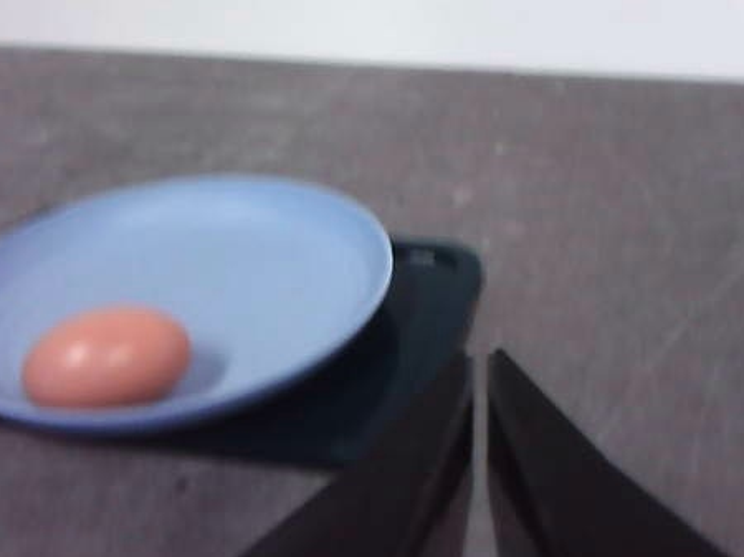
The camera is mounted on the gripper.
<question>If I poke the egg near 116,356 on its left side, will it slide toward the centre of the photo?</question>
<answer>yes</answer>
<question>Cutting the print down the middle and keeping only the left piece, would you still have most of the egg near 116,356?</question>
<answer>yes</answer>
